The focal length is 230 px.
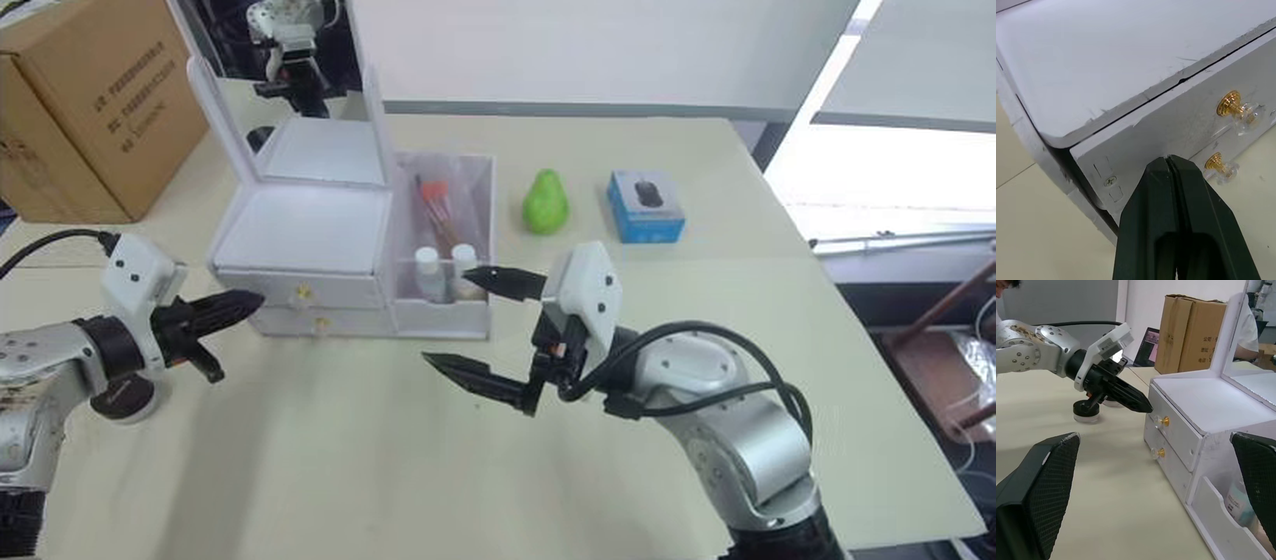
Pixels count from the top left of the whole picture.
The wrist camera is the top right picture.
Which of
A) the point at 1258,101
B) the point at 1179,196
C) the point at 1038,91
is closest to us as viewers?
the point at 1179,196

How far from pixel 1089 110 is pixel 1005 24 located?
10.1cm

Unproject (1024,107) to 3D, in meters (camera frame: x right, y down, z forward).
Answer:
(-0.040, -0.012, 0.085)

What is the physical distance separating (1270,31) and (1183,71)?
0.162ft

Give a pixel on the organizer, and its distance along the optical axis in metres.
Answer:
(1152,88), 0.081 metres

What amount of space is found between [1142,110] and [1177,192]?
3.0 centimetres

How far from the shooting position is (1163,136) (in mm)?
86

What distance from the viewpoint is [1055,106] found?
83mm

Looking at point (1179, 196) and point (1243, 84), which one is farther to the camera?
point (1243, 84)

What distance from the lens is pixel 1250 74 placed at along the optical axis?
0.343 ft

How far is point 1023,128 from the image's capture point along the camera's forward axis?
0.251 ft

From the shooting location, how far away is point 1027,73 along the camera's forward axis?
99 mm

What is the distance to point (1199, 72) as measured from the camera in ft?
0.286

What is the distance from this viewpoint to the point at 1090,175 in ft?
0.259

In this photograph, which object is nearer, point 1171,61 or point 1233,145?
point 1171,61

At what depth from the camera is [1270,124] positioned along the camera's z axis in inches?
7.45

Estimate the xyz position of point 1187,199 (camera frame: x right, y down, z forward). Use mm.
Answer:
(15, 17, 65)
